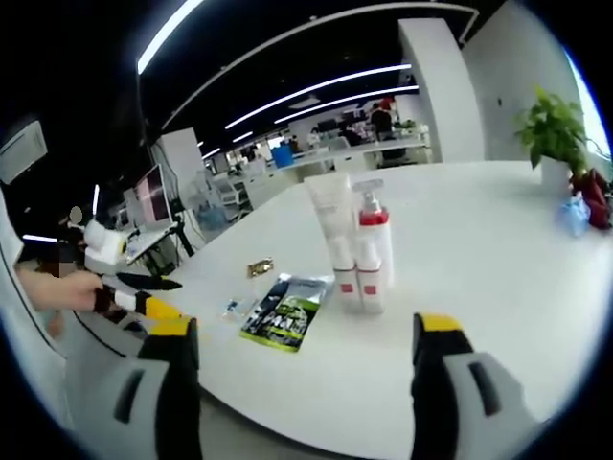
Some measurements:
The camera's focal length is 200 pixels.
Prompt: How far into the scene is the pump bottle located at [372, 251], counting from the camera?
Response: Looks like 22 cm.

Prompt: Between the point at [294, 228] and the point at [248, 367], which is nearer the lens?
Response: The point at [248, 367], by the look of it.

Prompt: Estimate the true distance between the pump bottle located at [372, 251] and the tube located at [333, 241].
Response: 5 cm

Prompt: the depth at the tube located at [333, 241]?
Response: Roughly 24 cm from the viewpoint.

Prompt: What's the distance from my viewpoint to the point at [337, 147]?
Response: Roughly 348 cm.

